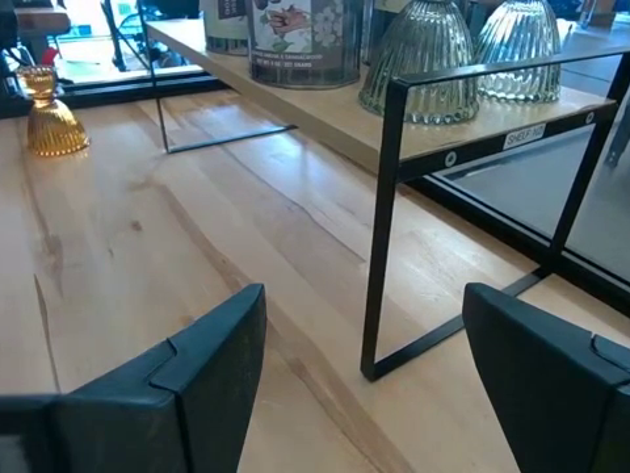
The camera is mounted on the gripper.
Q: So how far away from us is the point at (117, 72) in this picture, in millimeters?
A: 749 millimeters or so.
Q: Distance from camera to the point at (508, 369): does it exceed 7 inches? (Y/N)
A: N
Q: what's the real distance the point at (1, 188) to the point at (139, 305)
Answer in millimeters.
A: Roughly 259 millimeters in a straight line.
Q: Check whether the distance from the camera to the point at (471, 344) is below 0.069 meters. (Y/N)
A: N
